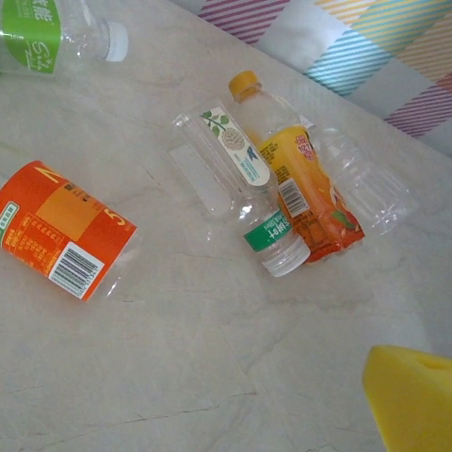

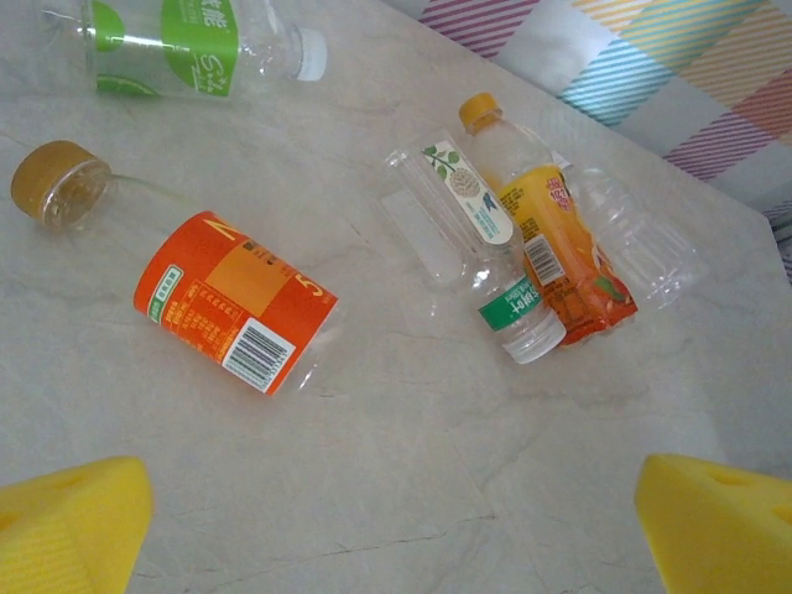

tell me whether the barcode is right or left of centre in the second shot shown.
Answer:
left
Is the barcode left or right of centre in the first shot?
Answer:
left
